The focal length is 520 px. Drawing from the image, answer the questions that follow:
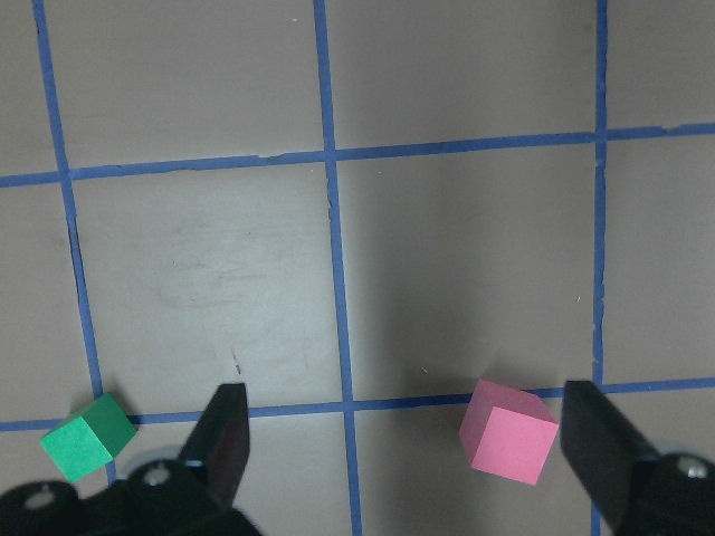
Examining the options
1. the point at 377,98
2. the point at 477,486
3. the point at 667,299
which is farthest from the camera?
the point at 477,486

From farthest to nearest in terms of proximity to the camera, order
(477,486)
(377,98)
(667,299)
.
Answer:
(477,486)
(667,299)
(377,98)

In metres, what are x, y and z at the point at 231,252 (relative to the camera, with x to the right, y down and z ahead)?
(-0.123, -0.012, 0.477)

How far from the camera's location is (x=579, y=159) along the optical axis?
0.461 meters

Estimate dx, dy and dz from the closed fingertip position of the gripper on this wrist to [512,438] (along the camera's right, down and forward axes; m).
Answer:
(0.112, 0.107, 0.282)

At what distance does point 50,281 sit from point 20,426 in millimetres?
151

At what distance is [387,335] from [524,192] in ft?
0.591

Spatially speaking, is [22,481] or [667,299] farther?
[22,481]

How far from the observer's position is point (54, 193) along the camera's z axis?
18.41 inches

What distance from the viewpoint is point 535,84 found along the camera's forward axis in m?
0.451

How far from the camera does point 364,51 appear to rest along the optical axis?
1.464 feet

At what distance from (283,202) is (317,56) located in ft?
0.423

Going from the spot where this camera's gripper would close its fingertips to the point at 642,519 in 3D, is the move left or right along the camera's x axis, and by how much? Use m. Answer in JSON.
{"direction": "right", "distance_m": 0.031}

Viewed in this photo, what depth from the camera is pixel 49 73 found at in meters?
0.450

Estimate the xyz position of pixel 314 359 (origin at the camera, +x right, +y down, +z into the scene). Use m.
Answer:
(-0.049, 0.088, 0.494)

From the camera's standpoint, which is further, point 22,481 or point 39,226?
point 22,481

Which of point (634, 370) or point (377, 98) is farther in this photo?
point (634, 370)

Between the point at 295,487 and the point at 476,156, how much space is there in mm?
361

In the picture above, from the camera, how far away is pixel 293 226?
472 mm

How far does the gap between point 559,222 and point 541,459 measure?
0.680ft

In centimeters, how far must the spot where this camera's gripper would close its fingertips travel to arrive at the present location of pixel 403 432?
36.9

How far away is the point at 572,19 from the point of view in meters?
0.442

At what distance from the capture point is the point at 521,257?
1.562 feet

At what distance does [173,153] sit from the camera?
0.461 m

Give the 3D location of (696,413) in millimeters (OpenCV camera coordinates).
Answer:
(318, 143, 502)

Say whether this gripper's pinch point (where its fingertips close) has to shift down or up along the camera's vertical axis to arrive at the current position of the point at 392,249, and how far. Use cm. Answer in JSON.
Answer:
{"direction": "up", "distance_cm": 5.4}

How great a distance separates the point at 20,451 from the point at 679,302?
64.9 centimetres
